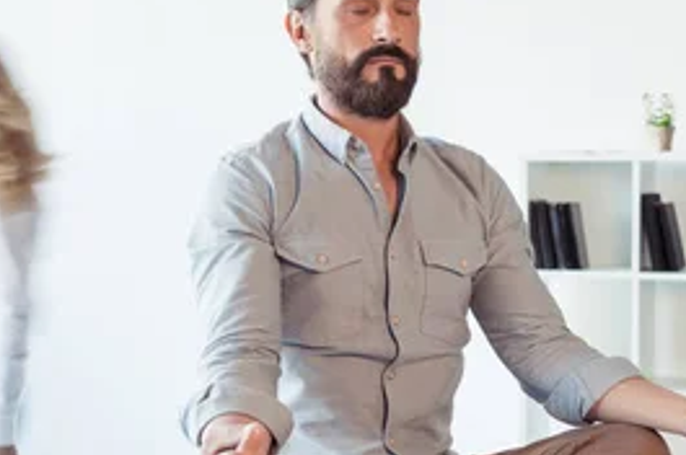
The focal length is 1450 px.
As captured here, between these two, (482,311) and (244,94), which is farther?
(244,94)

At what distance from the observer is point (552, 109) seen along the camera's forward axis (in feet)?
15.8

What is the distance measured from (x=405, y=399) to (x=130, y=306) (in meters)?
3.38

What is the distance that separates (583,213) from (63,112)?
1.99 metres

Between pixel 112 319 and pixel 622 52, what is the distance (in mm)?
2085

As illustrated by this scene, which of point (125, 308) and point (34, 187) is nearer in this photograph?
point (34, 187)

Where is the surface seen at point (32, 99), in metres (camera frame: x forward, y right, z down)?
(5.48, -1.16, -0.48)

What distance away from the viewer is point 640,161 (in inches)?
173

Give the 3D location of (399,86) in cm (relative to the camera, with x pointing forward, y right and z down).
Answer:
(213, 8, -21)

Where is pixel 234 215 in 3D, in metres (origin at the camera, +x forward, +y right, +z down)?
(2.03, -0.15, -0.02)

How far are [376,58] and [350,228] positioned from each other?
254 mm

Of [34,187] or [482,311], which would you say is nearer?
[482,311]

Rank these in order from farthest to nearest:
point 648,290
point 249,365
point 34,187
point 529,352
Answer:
1. point 648,290
2. point 34,187
3. point 529,352
4. point 249,365

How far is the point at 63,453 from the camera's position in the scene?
17.8 feet

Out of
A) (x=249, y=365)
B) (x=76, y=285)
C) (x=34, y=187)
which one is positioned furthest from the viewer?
(x=76, y=285)

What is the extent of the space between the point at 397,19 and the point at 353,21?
0.22 feet

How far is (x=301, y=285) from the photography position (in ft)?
6.73

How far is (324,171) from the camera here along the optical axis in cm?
211

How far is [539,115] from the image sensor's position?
4.83 metres

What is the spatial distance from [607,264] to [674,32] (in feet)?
2.55

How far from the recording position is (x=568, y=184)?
4665 mm

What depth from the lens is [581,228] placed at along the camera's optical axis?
4.52m

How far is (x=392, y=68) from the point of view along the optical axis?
2127mm
